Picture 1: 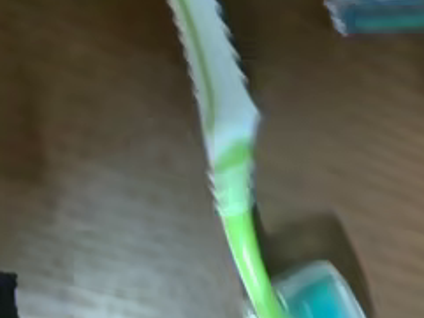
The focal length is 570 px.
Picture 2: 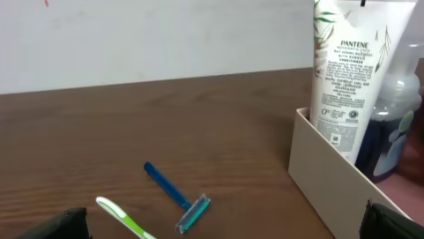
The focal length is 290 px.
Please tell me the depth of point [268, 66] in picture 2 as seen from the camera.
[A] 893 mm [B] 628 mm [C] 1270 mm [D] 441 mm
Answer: [B]
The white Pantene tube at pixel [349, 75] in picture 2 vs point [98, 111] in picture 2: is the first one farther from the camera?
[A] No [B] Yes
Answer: [A]
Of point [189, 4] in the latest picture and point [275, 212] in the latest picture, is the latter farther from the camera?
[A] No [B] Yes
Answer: [A]
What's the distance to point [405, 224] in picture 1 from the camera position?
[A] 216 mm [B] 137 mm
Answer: [B]
